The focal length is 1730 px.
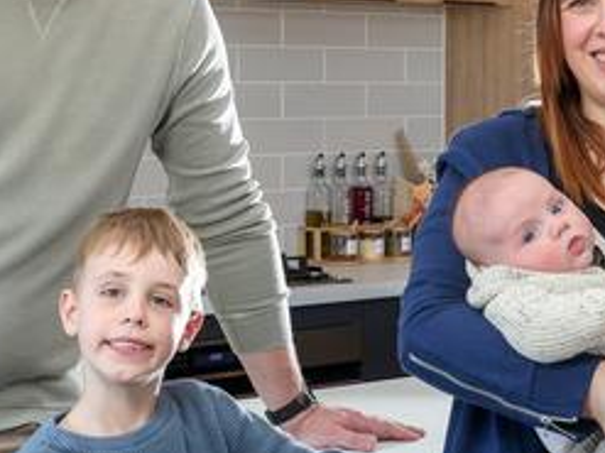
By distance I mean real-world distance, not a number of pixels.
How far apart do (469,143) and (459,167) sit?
3 cm

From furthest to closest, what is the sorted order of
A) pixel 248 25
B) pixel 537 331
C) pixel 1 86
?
pixel 248 25 → pixel 1 86 → pixel 537 331

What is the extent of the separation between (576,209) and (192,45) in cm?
61

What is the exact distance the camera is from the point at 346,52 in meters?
5.04

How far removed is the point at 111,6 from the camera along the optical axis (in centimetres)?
207

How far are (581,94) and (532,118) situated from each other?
6 cm

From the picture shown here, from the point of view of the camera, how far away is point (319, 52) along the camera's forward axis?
498cm

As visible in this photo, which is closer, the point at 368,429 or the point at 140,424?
the point at 140,424

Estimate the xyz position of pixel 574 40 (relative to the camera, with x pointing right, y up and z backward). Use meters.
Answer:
(0.28, 0.19, -1.79)

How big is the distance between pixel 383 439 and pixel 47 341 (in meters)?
0.46

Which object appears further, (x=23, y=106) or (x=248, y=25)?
(x=248, y=25)

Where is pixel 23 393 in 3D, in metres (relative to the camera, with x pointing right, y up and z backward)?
(-0.32, -0.19, -2.06)

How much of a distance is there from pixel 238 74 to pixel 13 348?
2.86 meters

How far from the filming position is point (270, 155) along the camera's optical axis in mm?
4907

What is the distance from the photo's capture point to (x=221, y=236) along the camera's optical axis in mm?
2197

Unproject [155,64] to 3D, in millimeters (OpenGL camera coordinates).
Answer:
(-173, 192, -2078)

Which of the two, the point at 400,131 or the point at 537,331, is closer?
the point at 537,331

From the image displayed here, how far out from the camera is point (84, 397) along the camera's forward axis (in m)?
1.71

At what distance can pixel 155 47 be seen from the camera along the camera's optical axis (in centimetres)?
208

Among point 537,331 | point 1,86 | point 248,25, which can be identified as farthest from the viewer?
point 248,25

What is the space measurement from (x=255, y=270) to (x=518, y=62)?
2.96 m

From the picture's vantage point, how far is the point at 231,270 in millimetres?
2193

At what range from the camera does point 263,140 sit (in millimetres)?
4892
